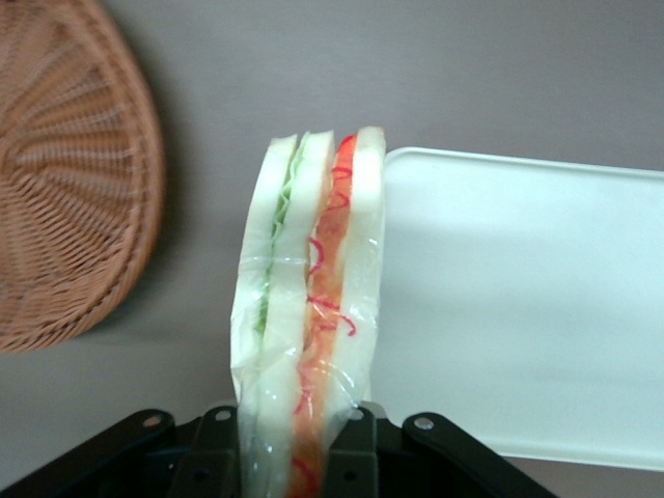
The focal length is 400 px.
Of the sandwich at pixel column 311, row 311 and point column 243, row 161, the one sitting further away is point column 243, row 161.
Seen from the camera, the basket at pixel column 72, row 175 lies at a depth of 12.2 inches.
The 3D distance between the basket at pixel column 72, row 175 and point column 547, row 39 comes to 14.6 inches.
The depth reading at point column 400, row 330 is 13.7 inches.
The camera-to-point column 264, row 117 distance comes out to 12.2 inches.
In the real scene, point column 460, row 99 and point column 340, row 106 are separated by 3.6 inches, point to point.
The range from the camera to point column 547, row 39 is 11.5 inches.
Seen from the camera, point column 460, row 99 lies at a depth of 11.9 inches.
